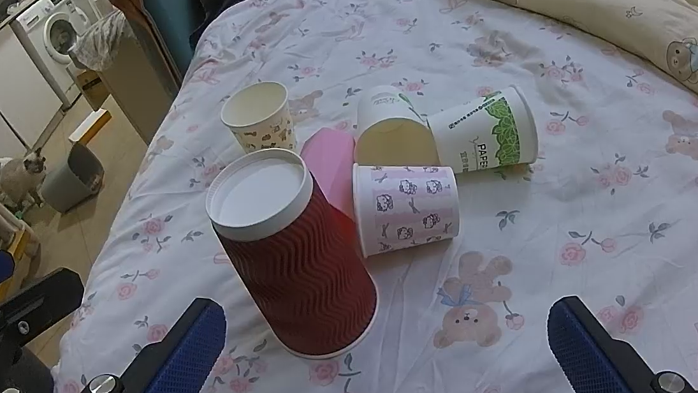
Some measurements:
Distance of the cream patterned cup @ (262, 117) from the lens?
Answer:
Roughly 35.3cm.
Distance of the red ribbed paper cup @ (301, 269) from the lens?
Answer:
Roughly 20.3cm.
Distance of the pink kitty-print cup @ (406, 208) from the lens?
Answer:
Roughly 26.9cm.
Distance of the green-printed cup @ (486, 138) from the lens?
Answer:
Roughly 30.5cm.
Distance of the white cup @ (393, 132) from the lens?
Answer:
Roughly 31.3cm.
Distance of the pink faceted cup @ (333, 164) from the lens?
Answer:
Roughly 31.3cm.
